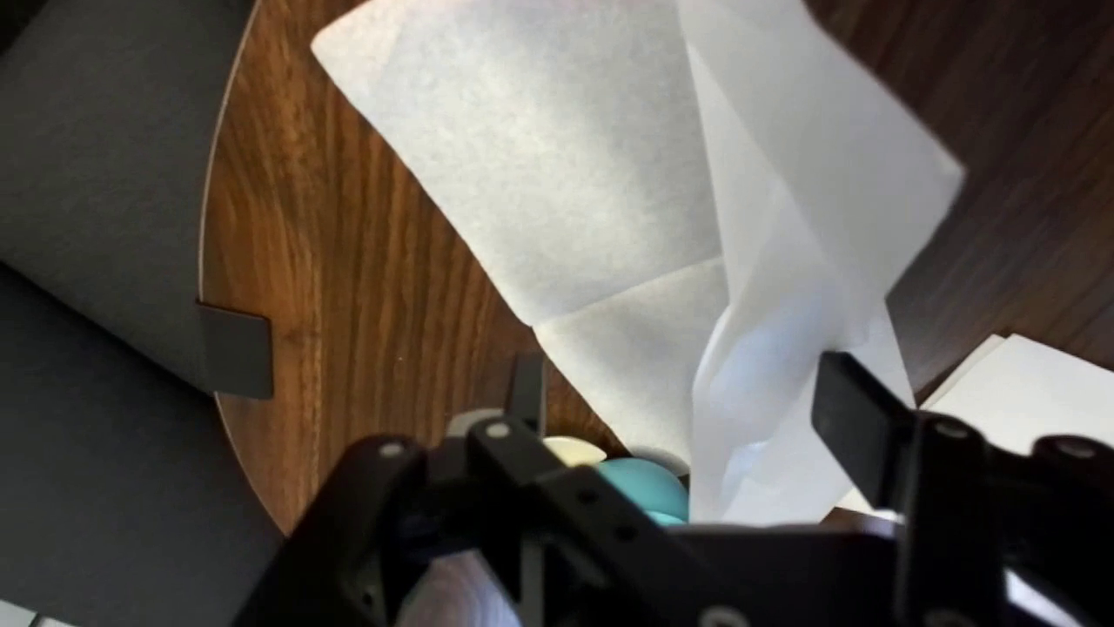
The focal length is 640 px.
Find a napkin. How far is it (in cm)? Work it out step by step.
Location: (600, 165)
Edges: (521, 319), (834, 41)
Size in the image = √((834 - 521)² + (319 - 41)²) = 419 px
Real size ≈ 13.5 cm
Depth = focal length · real size / size in the image = 640 · 13.5 / 419 = 20.6 cm
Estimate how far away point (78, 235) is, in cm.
101.8
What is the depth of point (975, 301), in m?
0.230
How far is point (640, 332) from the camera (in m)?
0.244
